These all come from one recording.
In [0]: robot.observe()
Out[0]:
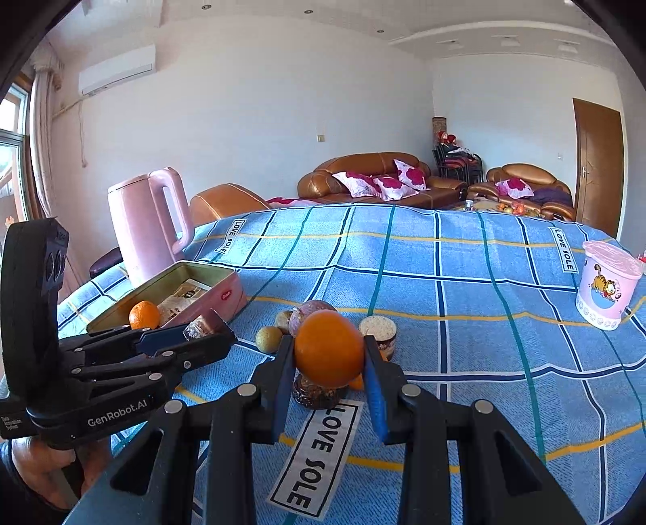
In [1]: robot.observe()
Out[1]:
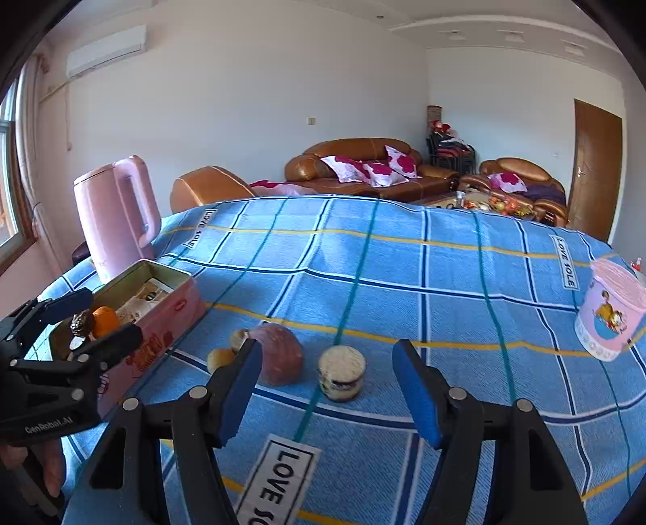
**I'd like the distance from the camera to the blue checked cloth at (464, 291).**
Around 25.4 centimeters

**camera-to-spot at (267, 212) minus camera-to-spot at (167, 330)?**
Around 19.1 centimeters

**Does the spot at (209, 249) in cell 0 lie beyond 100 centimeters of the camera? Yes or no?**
No

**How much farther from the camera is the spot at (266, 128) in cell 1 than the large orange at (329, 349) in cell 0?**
202.8 centimeters

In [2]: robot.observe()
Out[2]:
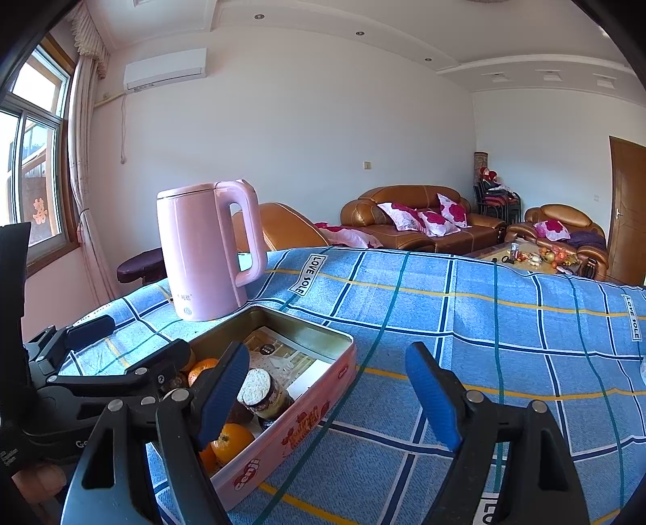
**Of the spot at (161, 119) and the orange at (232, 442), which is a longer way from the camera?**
The spot at (161, 119)

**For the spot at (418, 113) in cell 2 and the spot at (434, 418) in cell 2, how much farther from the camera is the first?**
Around 261.8 centimeters

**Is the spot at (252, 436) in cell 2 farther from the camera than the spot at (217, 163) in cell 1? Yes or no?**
No

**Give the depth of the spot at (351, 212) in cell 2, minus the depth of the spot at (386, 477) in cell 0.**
233.6 centimeters

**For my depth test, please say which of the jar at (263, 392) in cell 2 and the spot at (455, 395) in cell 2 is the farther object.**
The jar at (263, 392) in cell 2

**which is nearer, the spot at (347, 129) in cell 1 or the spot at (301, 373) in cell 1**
The spot at (301, 373) in cell 1

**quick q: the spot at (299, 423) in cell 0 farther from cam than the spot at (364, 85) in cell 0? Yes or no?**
No

